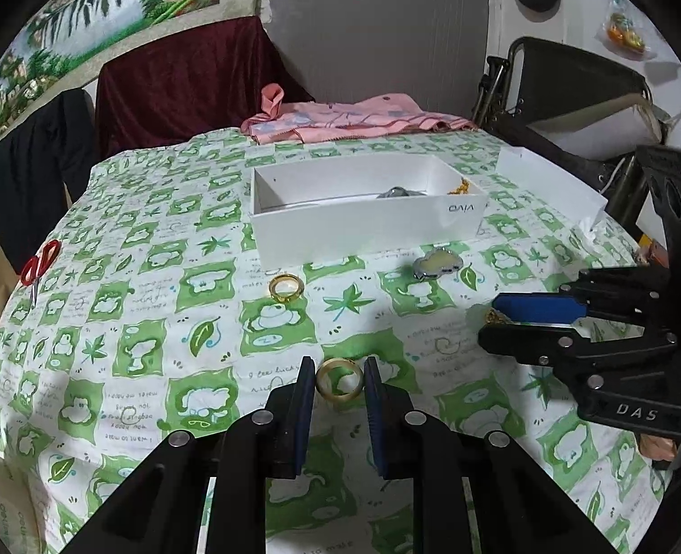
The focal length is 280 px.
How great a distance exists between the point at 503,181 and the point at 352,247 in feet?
0.963

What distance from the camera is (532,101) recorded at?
1.820 ft

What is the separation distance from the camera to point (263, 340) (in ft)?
0.489

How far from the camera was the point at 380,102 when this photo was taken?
689mm

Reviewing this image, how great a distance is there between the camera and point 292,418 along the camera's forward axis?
0.078m

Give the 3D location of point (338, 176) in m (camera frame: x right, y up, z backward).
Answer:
(-0.002, 0.097, -0.255)

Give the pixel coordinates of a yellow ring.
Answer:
(340, 380)

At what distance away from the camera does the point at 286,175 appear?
24.1cm

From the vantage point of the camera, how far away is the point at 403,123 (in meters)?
0.462

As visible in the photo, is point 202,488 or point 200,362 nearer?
point 202,488

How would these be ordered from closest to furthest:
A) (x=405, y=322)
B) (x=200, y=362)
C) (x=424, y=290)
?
(x=200, y=362)
(x=405, y=322)
(x=424, y=290)

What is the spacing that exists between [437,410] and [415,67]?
964 mm

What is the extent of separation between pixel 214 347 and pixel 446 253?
17.6 centimetres

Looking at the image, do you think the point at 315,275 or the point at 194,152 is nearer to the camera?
the point at 315,275

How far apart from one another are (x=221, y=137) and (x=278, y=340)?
490mm

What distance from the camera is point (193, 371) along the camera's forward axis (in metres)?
0.132

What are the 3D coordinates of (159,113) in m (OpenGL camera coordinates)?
(-0.408, 0.383, -0.448)

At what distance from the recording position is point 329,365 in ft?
0.453
